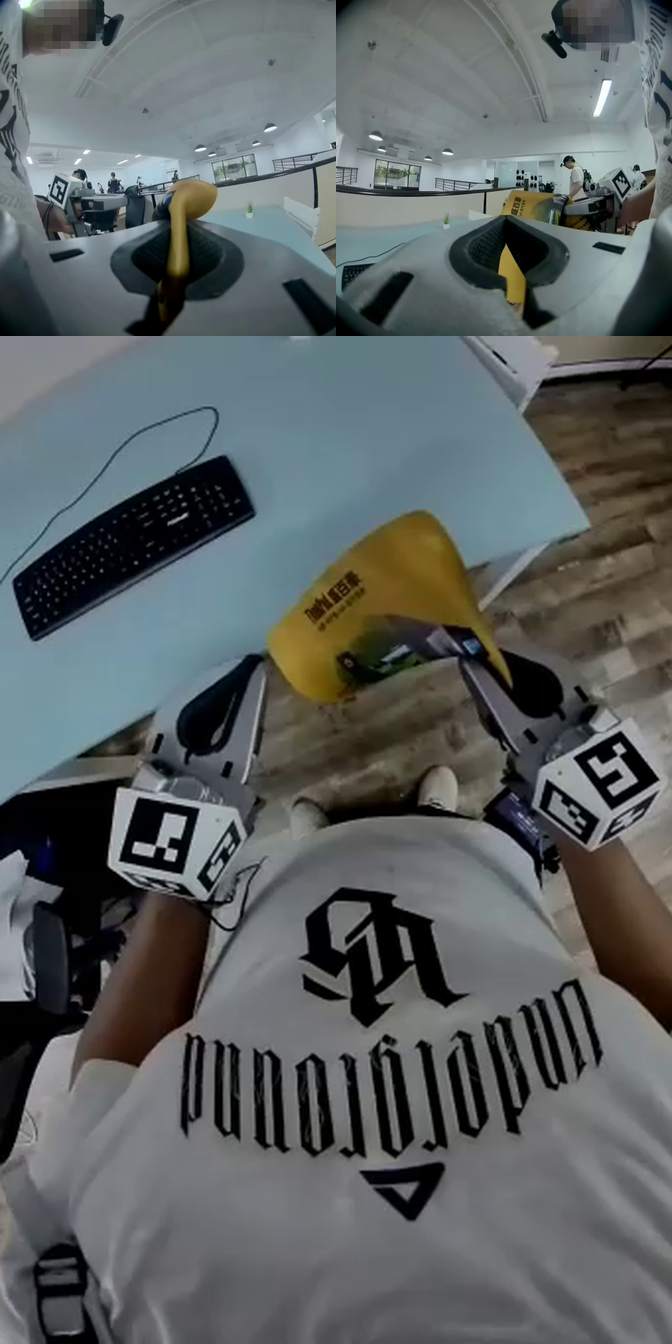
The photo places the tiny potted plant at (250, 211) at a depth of 63 centimetres.
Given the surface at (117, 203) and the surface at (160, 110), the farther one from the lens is the surface at (160, 110).
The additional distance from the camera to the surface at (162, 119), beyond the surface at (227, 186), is 311 centimetres.
